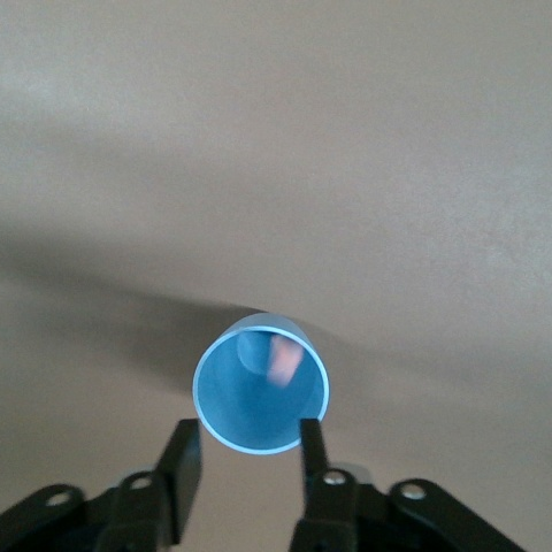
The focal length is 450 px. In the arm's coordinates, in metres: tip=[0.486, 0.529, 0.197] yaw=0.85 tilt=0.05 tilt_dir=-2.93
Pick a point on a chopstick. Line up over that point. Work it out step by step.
Chopstick: at (282, 358)
Going straight down, the gripper lands at: (272, 334)
Offset right in the image: about 0.008 m
Offset up in the image: about -0.018 m
Image right, in the arm's axes = (cos(yaw), sin(yaw)) = (cos(0.85), sin(0.85)) = (0.660, 0.751)
Image up, in the arm's axes = (-sin(yaw), cos(yaw)) = (-0.751, 0.660)
Move = offset right * image right + offset up * image up = 0.008 * (0.660, 0.751) + (-0.018) * (-0.751, 0.660) = (0.019, -0.006) m
New position = tip + move = (0.486, 0.529) + (0.019, -0.006) = (0.505, 0.523) m
Distance to move = sqrt(0.019^2 + (-0.006)^2) = 0.01992 m
Lined up before the move (within 0.02 m)? 0.01992 < 0.02, so yes
